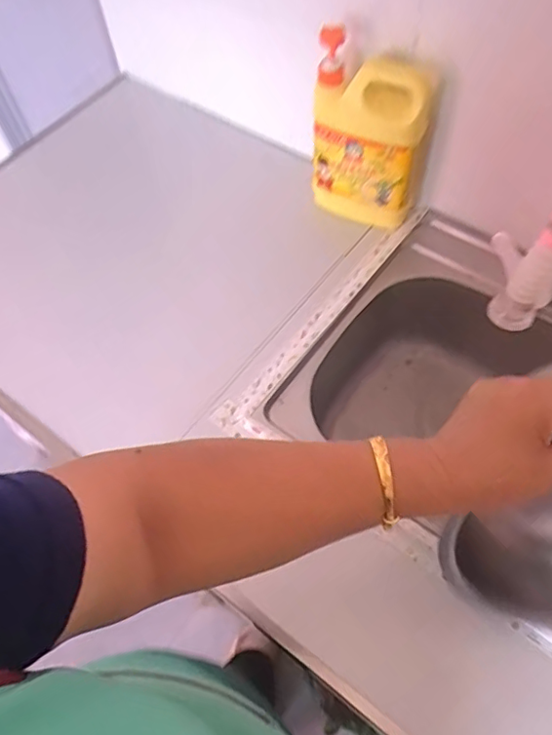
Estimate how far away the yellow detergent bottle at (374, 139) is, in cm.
74.9
